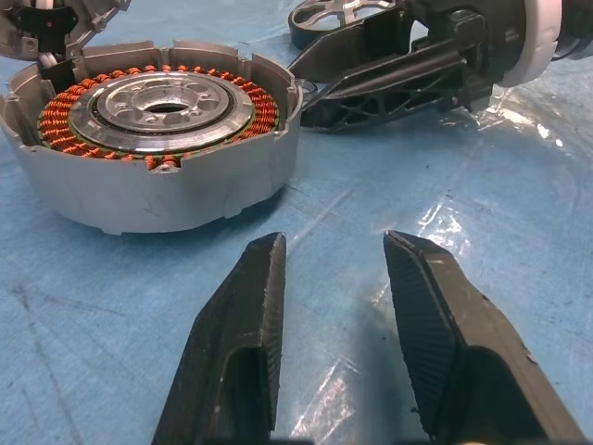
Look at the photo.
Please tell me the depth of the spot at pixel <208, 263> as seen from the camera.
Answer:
109 mm
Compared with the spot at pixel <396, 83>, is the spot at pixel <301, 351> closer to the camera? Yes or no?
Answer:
Yes
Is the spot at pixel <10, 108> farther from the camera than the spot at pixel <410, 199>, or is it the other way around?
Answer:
The spot at pixel <410, 199>
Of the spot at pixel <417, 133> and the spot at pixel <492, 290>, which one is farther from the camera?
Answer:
The spot at pixel <417, 133>
